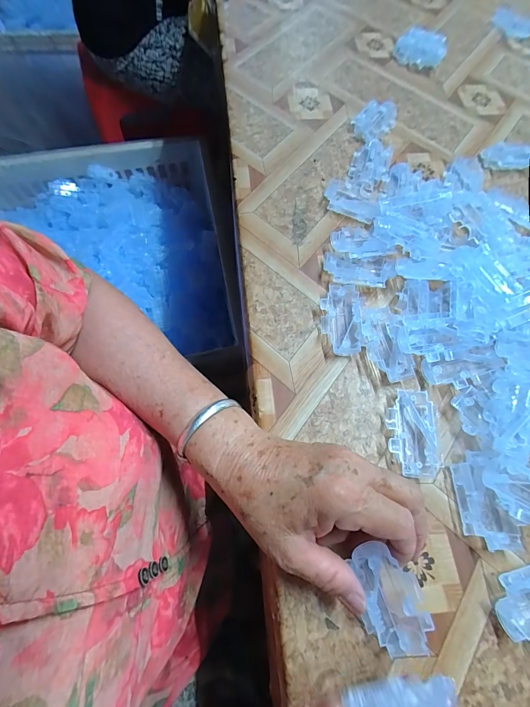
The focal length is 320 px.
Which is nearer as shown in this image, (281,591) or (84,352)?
(281,591)

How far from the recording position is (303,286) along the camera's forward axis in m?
0.323

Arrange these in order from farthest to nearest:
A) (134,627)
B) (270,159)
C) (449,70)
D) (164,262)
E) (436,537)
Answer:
1. (164,262)
2. (449,70)
3. (270,159)
4. (436,537)
5. (134,627)

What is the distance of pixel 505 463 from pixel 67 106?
1427mm

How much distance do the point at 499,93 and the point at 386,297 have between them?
1.232 ft

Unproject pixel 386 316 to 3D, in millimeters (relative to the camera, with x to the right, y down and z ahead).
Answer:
(113, -35, 301)

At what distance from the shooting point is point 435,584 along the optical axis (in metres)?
0.233

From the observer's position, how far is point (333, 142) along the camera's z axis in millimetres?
395

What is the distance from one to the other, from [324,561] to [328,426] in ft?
0.332

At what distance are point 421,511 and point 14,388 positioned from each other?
251 mm

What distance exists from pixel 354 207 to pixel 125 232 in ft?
1.788

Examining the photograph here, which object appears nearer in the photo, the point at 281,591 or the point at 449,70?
the point at 281,591

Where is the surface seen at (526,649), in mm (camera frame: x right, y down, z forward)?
(180, 203, 221)

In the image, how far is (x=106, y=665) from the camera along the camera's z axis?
0.190m

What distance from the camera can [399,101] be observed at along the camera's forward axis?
16.63 inches

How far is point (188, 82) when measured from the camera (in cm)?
70.0

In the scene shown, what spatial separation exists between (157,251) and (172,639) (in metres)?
0.636

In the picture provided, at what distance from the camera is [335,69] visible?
43.7cm

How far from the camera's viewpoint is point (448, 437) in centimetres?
27.3

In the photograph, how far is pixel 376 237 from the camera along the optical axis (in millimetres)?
320

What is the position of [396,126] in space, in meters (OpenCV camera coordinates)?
(0.165, -0.285, 0.405)

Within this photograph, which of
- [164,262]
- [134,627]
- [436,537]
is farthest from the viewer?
[164,262]

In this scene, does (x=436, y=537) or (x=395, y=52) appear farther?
(x=395, y=52)
